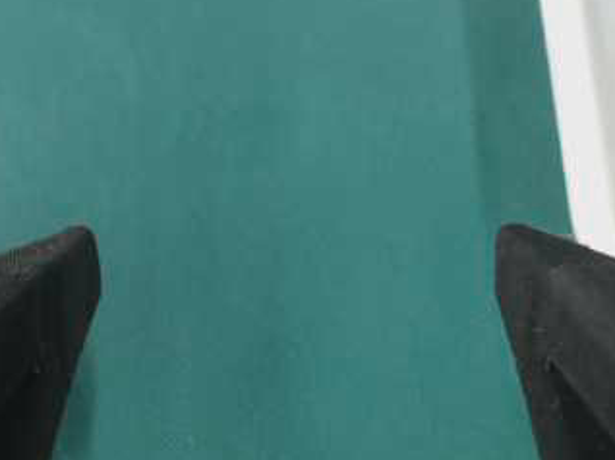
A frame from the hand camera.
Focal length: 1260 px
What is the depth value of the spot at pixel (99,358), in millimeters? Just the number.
306
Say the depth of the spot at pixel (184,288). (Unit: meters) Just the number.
0.316
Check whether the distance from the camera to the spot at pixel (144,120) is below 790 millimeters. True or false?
True.
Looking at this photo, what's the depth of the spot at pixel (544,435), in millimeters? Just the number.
137
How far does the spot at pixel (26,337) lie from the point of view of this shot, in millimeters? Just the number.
130
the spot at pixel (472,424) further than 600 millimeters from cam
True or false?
False.
